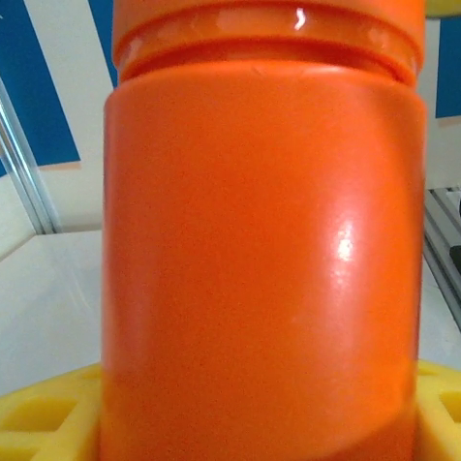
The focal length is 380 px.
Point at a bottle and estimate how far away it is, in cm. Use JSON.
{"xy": [262, 271], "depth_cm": 5.0}
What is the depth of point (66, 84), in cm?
68.6
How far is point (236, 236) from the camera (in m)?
0.05
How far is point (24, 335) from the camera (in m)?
0.47
